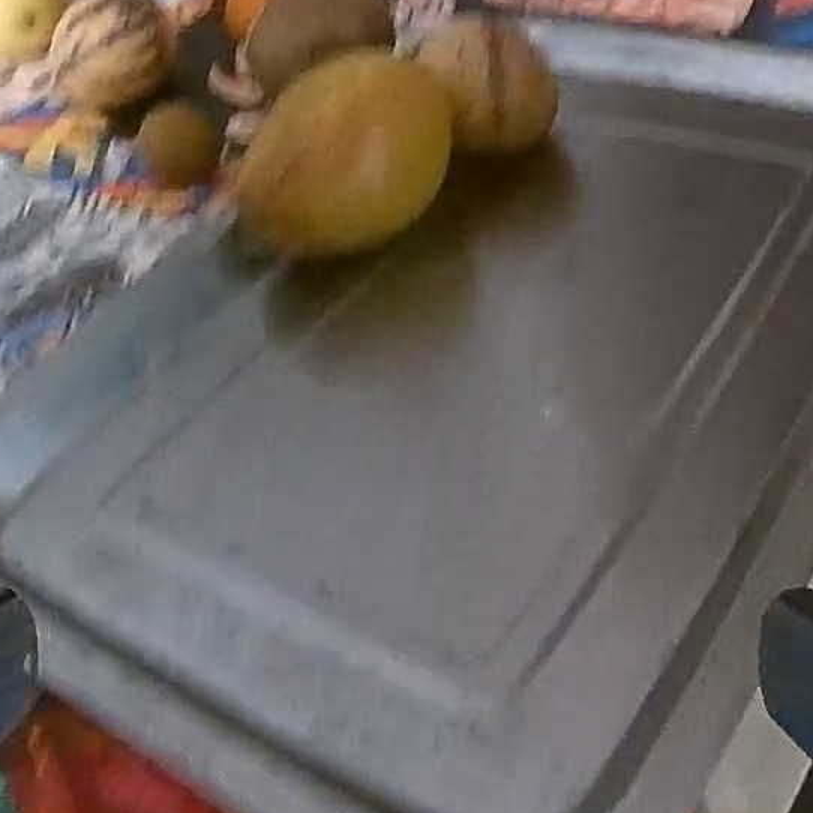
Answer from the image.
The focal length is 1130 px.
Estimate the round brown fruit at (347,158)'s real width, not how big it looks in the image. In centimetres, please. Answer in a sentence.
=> The physical width of the round brown fruit at (347,158) comes out to 5.4cm.
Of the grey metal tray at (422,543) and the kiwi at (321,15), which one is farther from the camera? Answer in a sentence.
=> Depth comparison of the kiwi at (321,15) and the grey metal tray at (422,543): the farther is the kiwi.
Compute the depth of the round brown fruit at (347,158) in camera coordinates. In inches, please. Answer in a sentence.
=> The camera sees the round brown fruit at (347,158) at a depth of 12.1in.
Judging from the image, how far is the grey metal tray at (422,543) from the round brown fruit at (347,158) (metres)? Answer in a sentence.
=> The round brown fruit at (347,158) lies at a distance from the grey metal tray at (422,543) of about 0.114m.
